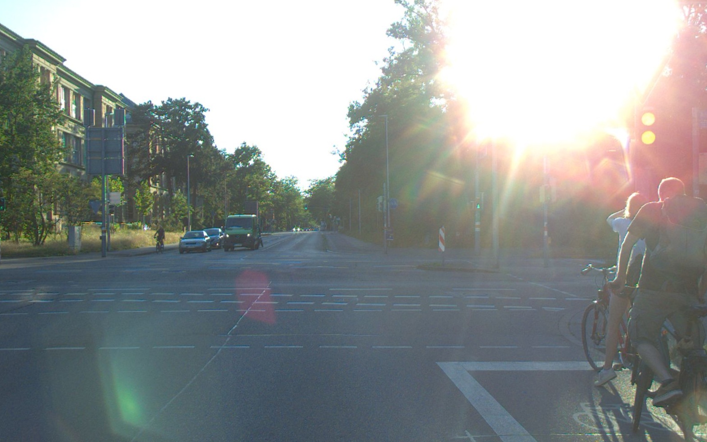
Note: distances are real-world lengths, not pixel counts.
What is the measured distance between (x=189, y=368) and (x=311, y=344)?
2.11m

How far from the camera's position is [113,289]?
709 inches

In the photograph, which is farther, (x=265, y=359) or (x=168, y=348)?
(x=168, y=348)

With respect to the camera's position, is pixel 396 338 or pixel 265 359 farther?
pixel 396 338

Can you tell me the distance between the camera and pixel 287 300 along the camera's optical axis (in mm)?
15097

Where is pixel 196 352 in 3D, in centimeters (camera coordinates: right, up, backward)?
(-191, -153, -888)

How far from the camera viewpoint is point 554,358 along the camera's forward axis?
8.60m

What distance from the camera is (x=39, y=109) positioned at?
45392 millimetres

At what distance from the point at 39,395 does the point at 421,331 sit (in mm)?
5584

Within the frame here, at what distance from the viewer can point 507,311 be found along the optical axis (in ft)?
42.7

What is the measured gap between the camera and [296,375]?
762 centimetres

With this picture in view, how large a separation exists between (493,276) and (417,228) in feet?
86.3

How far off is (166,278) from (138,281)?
1.28 metres

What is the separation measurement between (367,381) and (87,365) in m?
3.24

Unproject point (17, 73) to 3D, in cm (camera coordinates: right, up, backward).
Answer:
(-2015, 841, -4368)

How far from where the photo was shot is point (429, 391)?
22.8 ft

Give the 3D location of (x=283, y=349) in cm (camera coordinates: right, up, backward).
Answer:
(-88, -153, -911)

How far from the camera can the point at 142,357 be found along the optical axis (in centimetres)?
861

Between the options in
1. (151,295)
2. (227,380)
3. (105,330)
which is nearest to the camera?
(227,380)

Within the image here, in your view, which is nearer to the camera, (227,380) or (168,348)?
(227,380)

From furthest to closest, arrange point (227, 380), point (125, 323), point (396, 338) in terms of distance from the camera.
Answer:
point (125, 323) → point (396, 338) → point (227, 380)

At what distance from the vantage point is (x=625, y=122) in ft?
167

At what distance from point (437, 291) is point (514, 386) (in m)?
9.79
